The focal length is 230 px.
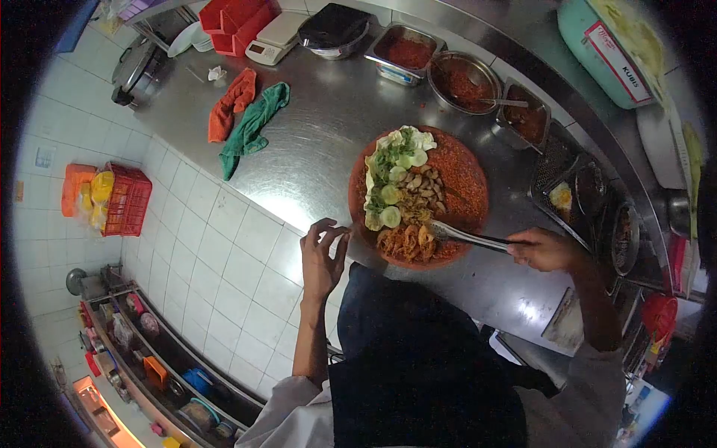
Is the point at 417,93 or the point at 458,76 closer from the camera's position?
the point at 458,76

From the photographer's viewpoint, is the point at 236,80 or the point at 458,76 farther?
the point at 236,80

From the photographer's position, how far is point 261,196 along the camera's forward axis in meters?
0.56

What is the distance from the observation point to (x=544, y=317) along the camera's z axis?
521mm

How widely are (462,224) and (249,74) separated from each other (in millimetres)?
763

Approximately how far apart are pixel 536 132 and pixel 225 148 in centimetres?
89.9

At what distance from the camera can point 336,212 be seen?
0.55 metres

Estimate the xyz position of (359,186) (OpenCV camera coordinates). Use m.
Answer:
(-0.011, -0.068, 0.505)

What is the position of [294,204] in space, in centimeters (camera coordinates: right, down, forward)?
(-17.5, -3.3, 56.1)

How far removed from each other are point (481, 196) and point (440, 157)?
139 mm

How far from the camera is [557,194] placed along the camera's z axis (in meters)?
0.49

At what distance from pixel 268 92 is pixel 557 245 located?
764mm

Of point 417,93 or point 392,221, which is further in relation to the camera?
point 417,93

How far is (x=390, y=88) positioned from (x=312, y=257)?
0.50 meters

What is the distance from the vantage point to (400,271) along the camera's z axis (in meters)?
0.54

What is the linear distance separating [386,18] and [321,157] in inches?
17.71

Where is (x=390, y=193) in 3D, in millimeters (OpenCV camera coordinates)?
(60, -54, 512)

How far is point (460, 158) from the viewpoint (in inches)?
20.16

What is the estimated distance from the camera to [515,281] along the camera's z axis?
0.54 metres

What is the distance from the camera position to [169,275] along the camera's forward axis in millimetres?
1420

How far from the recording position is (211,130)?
21.68 inches
